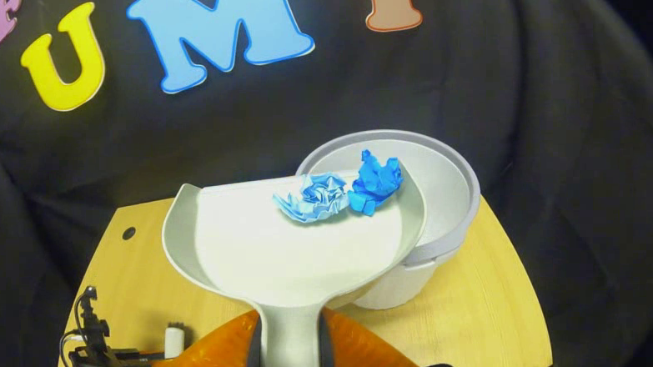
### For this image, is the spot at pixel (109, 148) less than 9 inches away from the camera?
No

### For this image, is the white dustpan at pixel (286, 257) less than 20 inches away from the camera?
Yes

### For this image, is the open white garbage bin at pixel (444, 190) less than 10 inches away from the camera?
No

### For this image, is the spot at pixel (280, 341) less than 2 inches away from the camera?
No

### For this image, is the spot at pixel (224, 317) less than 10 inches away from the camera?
No

